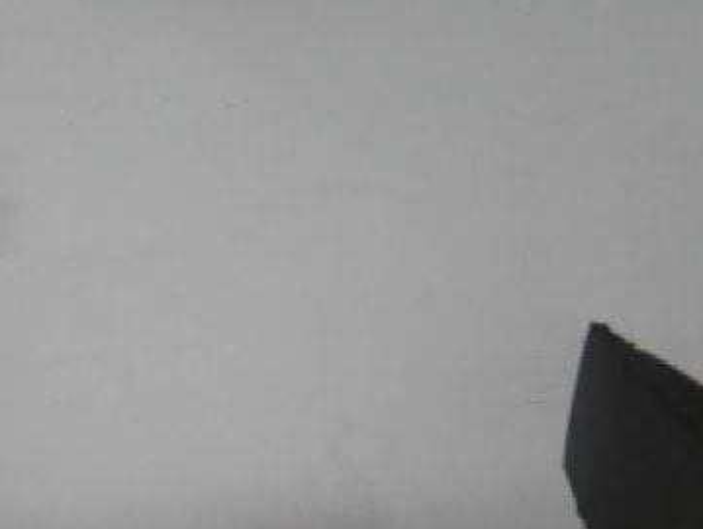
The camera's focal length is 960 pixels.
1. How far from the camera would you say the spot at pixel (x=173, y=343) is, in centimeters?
32.0
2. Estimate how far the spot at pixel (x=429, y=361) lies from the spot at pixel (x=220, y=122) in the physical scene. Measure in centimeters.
11.2
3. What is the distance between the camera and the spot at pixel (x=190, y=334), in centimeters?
32.1
